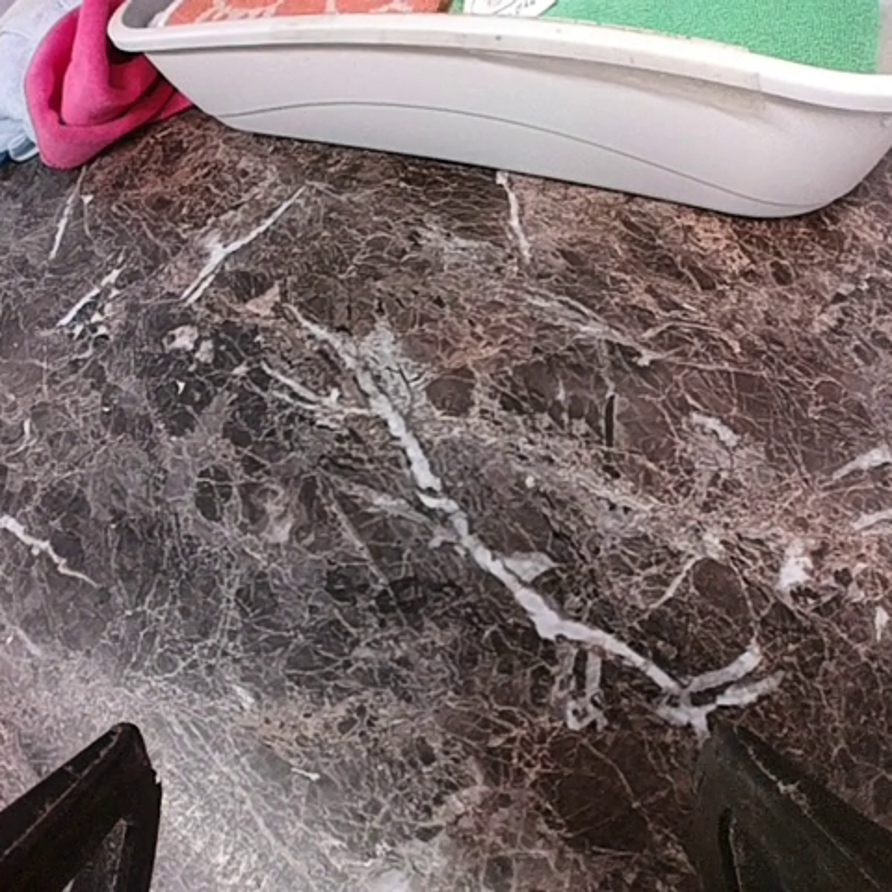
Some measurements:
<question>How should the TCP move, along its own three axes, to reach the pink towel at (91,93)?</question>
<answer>left: 6.6 inches, up: 5.4 inches, forward: 9.7 inches</answer>
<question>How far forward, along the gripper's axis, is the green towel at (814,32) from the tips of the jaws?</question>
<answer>roughly 4.4 inches</answer>
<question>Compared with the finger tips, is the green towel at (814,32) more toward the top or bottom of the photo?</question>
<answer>top</answer>
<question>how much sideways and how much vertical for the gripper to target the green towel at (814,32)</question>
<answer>right: 4.5 inches, up: 5.5 inches</answer>
